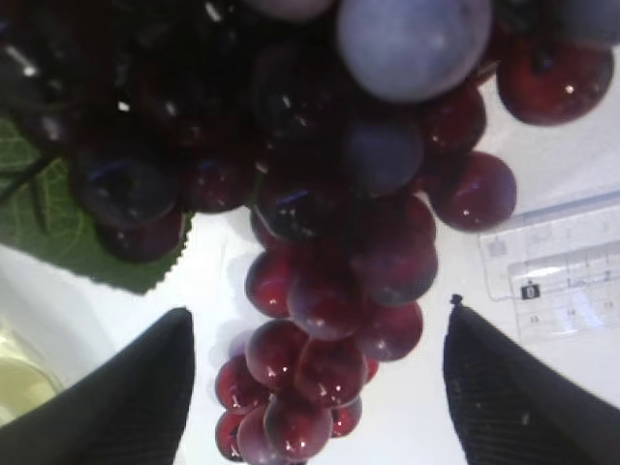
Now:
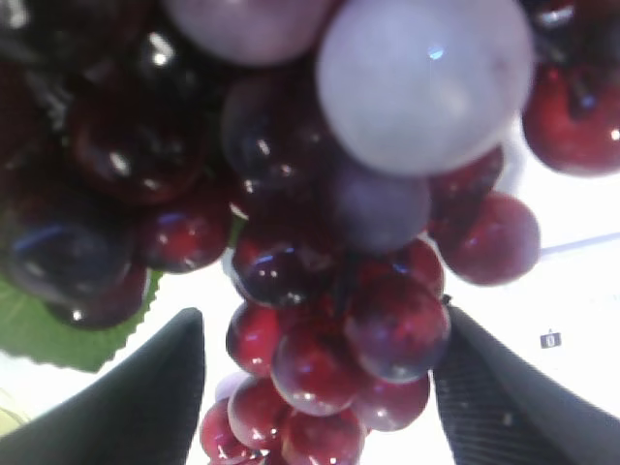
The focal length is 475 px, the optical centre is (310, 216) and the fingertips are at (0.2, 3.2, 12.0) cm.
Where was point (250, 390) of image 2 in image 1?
[265, 333]
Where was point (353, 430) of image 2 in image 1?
[355, 362]
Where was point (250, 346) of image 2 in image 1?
[266, 290]
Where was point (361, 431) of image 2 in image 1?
[363, 366]
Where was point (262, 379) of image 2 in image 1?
[276, 320]
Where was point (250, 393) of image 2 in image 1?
[265, 336]
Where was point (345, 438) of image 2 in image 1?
[348, 369]
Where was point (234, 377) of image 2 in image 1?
[246, 333]
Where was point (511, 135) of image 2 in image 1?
[491, 98]
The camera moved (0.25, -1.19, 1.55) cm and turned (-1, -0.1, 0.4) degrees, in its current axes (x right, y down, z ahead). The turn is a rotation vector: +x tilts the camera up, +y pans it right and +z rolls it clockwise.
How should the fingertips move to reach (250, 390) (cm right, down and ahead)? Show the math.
Same point in image 1: (265, 333)
Lens distortion: small
Corrected for the turn = (265, 333) rotated by (1, 0.1, -0.4) degrees = (267, 325)
Shift in y = 325 − 390 = -65 px
Pixels from centre = 325 − 216 = 109 px
Depth = (focal length × move down − pixels from centre × move ahead) / shift = (475 × (-1.19) − 109 × 1.55) / (-65) = (-565.25 − 168.95) / (-65) = -734.2 / (-65) = 11.3 cm
Right of the camera = (x − centre x) × depth / focal length = (250 − 310) × 11.3 / 475 = -1.4 cm
Down from the camera = (y − centre y) × depth / focal length = (390 − 216) × 11.3 / 475 = 4.1 cm
From the fingertips = (right, down, depth) − fingertips = (-1.4, 4.1, 11.3) − (0.2, 3.2, 12.0) = (-1.6, 0.9, -0.7) cm
Would the fingertips close on that exact spot? yes
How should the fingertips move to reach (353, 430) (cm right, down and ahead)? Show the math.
Same point in image 1: (355, 362)
Lens distortion: small
Corrected for the turn = (355, 362) rotated by (1, 0.1, -0.4) degrees = (357, 353)
Shift in y = 353 − 430 = -77 px
Pixels from centre = 353 − 216 = 137 px
Depth = (focal length × move down − pixels from centre × move ahead) / shift = (475 × (-1.19) − 137 × 1.55) / (-77) = (-565.25 − 212.35) / (-77) = -777.6 / (-77) = 10.1 cm
Right of the camera = (x − centre x) × depth / focal length = (353 − 310) × 10.1 / 475 = 0.9 cm
Down from the camera = (y − centre y) × depth / focal length = (430 − 216) × 10.1 / 475 = 4.6 cm
From the fingertips = (right, down, depth) − fingertips = (0.9, 4.6, 10.1) − (0.2, 3.2, 12.0) = (0.7, 1.4, -1.9) cm
Would the fingertips close on that exact spot? yes
